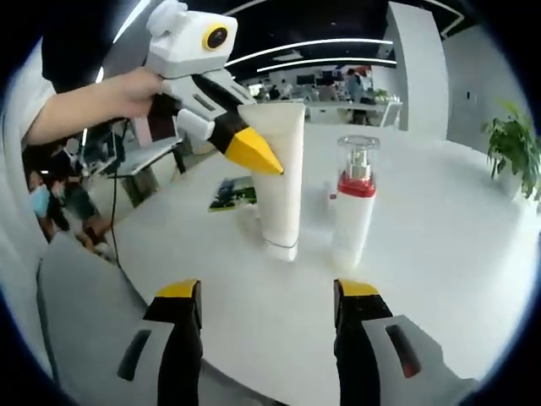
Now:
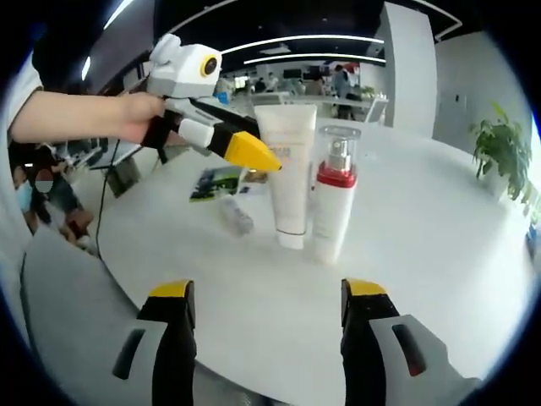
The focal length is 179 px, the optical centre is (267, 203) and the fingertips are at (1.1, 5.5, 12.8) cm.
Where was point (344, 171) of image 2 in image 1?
[364, 180]
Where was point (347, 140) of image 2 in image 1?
[367, 150]
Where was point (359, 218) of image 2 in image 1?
[379, 226]
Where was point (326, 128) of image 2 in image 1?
[346, 137]
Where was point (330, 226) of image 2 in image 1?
[351, 235]
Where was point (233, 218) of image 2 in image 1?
[254, 227]
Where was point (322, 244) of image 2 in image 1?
[342, 253]
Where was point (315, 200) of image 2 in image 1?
[336, 209]
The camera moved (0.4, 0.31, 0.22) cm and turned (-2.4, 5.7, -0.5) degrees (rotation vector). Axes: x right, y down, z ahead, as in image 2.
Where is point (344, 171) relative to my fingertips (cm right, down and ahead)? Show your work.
In image 1: (364, 180)
Lens distortion: too large to triangulate
Depth by eye: about 14.9 cm
Right of the camera: about 6.9 cm
Down from the camera: about -2.9 cm
From the fingertips = (right, down, depth) - fingertips = (6.9, -2.9, 14.9) - (1.1, 5.5, 12.8) = (5.8, -8.4, 2.1) cm
Between the fingers? no
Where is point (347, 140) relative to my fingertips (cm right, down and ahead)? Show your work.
In image 1: (367, 150)
Lens distortion: too large to triangulate
Depth by eye: about 13.4 cm
Right of the camera: about 6.8 cm
Down from the camera: about -5.3 cm
From the fingertips = (right, down, depth) - fingertips = (6.8, -5.3, 13.4) - (1.1, 5.5, 12.8) = (5.7, -10.8, 0.6) cm
Between the fingers? no
